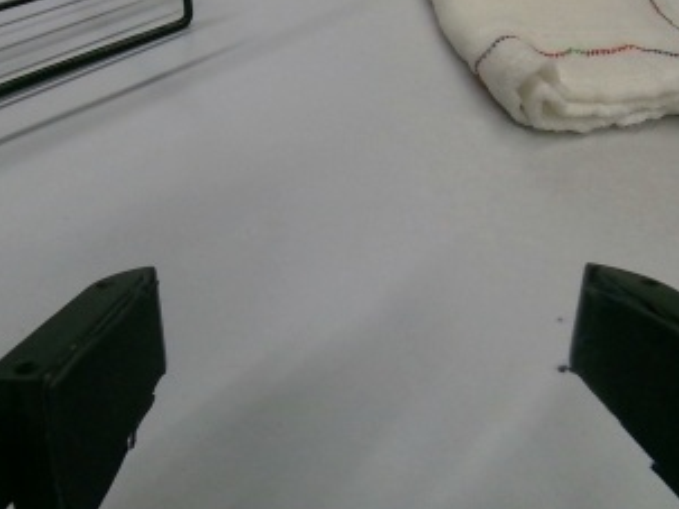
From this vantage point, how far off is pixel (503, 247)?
17.1 centimeters

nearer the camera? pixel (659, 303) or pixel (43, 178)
pixel (659, 303)

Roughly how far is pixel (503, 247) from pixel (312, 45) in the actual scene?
13.2 centimeters

